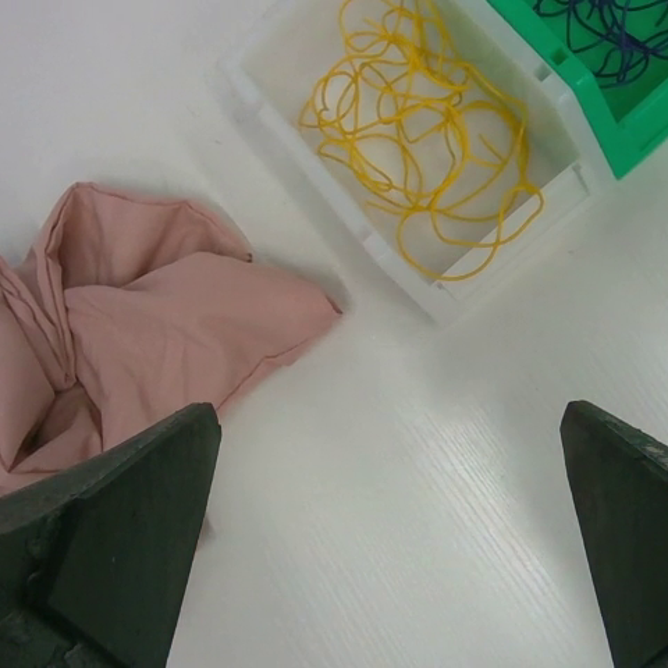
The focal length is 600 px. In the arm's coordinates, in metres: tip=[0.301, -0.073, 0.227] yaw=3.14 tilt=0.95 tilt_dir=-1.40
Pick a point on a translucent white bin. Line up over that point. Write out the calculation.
Translucent white bin: pixel (290, 52)
Going straight down, the gripper lands at: (479, 382)
Offset right in the image: about -0.093 m
Offset up in the image: about 0.182 m
Image right, in the arm's axes = (cos(yaw), sin(yaw)) = (cos(3.14), sin(3.14)) = (-1.000, 0.002)
Image up, in the arm's axes = (-sin(yaw), cos(yaw)) = (-0.002, -1.000)
Move = offset right * image right + offset up * image up = -0.093 * (-1.000, 0.002) + 0.182 * (-0.002, -1.000) = (0.093, -0.182) m
Target = tip + move = (0.301, -0.073) + (0.093, -0.182) = (0.394, -0.255) m
Distance to move = sqrt(0.093^2 + (-0.182)^2) = 0.204 m
Lined up already (within 0.02 m)? 0.204 >= 0.02, so no
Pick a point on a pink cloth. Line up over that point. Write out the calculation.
Pink cloth: pixel (7, 368)
Going straight down, the gripper lands at: (479, 382)
Offset right in the image: about -0.267 m
Offset up in the image: about 0.011 m
Image right, in the arm's axes = (cos(yaw), sin(yaw)) = (cos(3.14), sin(3.14)) = (-1.000, 0.002)
Image up, in the arm's axes = (-sin(yaw), cos(yaw)) = (-0.002, -1.000)
Move = offset right * image right + offset up * image up = -0.267 * (-1.000, 0.002) + 0.011 * (-0.002, -1.000) = (0.267, -0.012) m
Target = tip + move = (0.301, -0.073) + (0.267, -0.012) = (0.568, -0.085) m
Distance to move = sqrt(0.267^2 + (-0.012)^2) = 0.267 m
Lined up already (within 0.02 m)? 0.267 >= 0.02, so no
